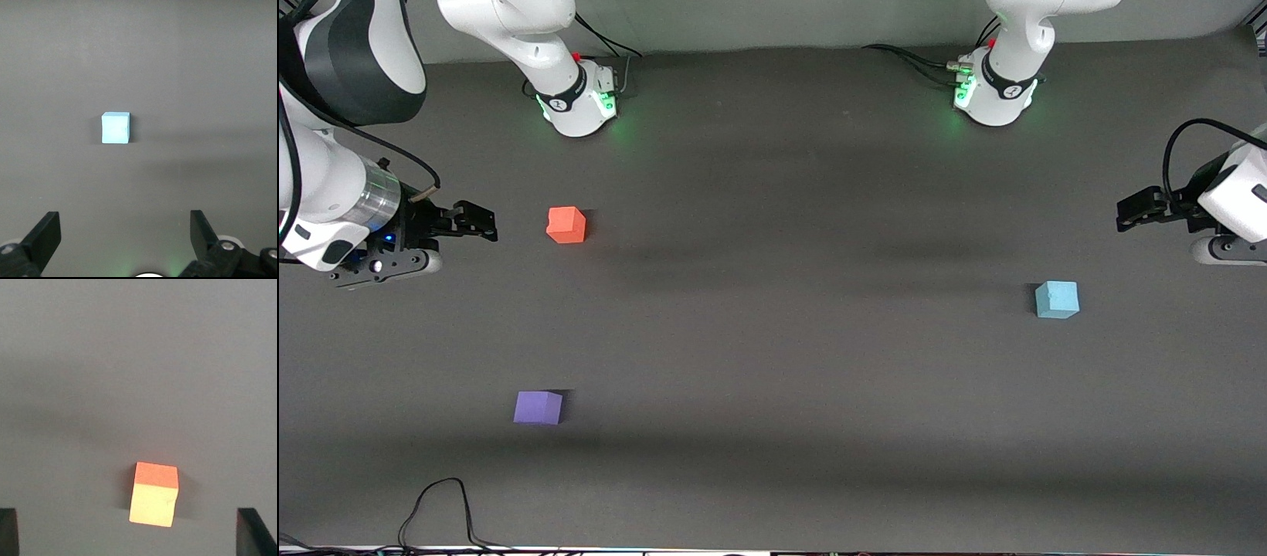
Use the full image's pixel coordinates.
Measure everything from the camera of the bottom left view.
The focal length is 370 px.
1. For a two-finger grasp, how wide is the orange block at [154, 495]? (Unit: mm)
63 millimetres
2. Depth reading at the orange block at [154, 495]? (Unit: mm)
509 millimetres
